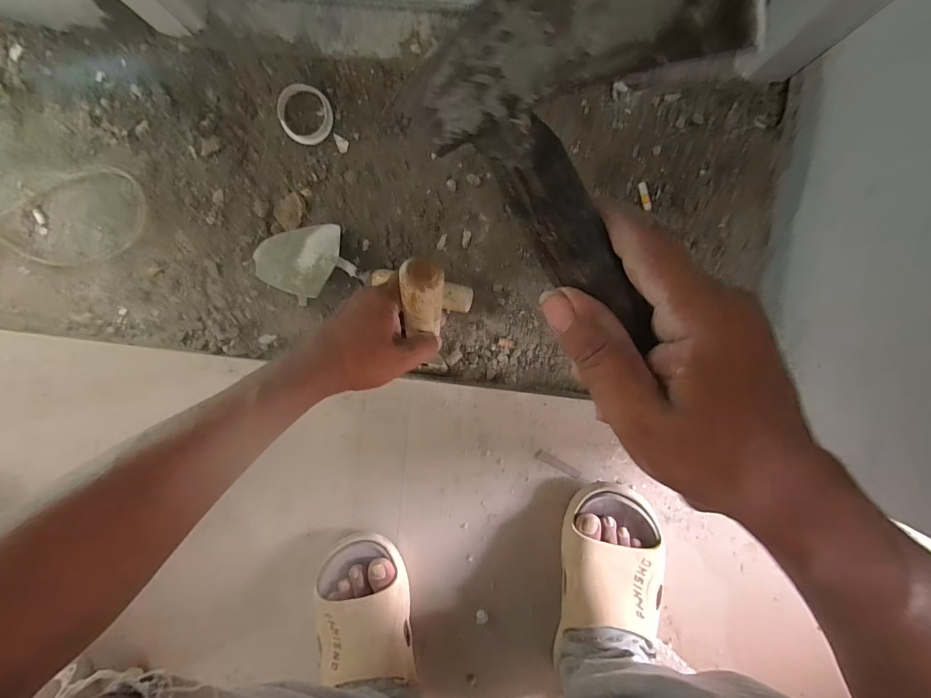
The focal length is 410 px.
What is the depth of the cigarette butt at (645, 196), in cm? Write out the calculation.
Edge pixels: (641, 181), (648, 211)
Actual span ≈ 3.5 cm
Span in pixels = √((648 − 641)² + (211 − 181)²) = 31 px
Distance = focal length × actual span / span in pixels = 410 × 3.5 / 31 = 46.3 cm
